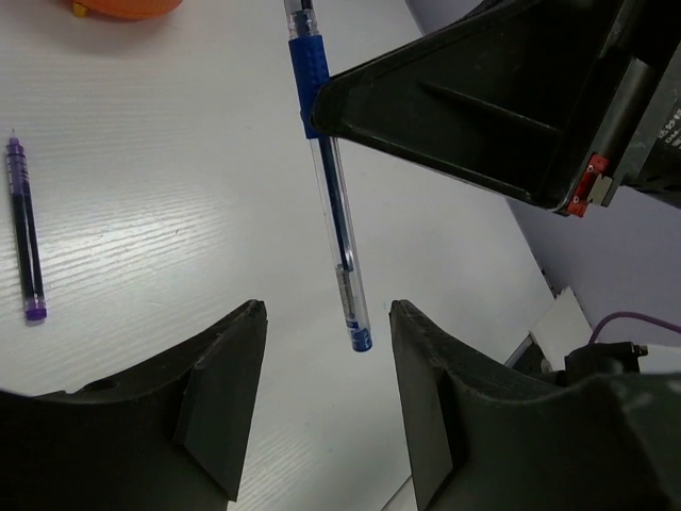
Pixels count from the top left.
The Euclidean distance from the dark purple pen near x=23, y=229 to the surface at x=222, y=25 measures 27.9 cm.
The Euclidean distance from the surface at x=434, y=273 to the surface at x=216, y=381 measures 42.1 cm.
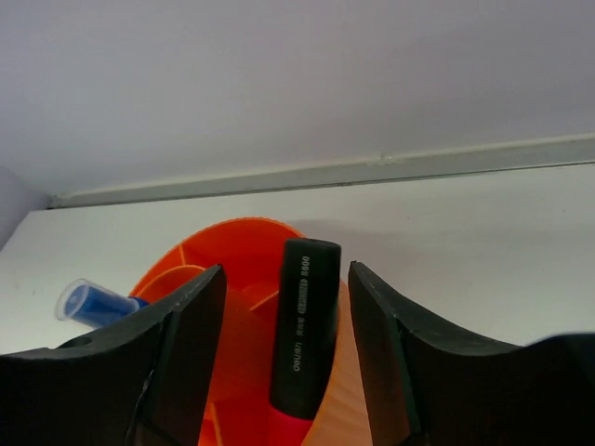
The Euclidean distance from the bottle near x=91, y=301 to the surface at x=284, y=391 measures 8.4 cm.
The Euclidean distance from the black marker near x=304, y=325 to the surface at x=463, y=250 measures 15.0 cm.
